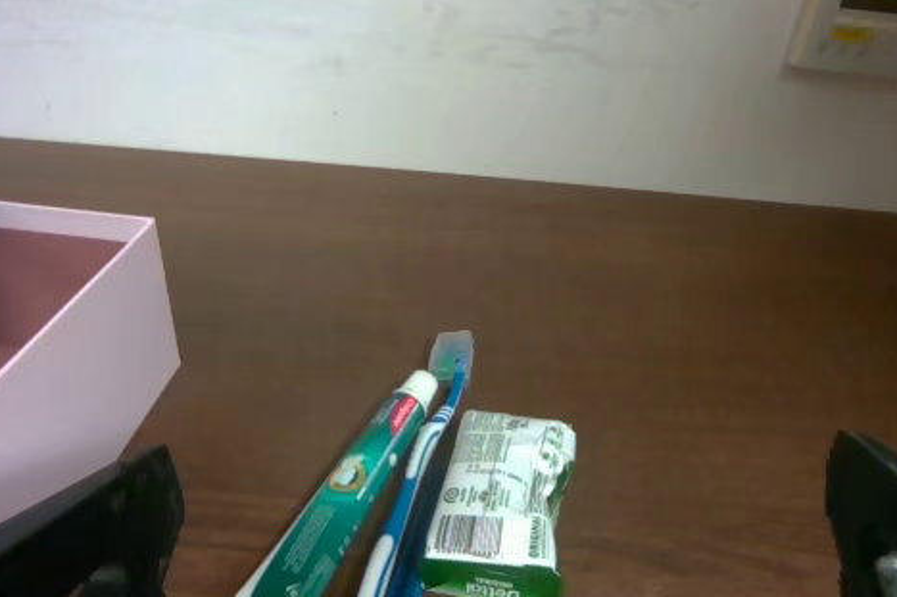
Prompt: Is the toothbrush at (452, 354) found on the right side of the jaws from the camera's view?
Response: No

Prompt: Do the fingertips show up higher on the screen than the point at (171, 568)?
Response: Yes

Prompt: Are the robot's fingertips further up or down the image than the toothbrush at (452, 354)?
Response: Down

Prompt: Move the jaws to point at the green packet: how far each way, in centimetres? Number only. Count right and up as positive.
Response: [+0, -13]

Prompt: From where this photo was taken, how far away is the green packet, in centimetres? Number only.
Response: 24

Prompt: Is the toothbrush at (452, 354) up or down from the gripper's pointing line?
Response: down

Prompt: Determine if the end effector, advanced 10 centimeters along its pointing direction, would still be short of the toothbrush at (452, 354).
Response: Yes

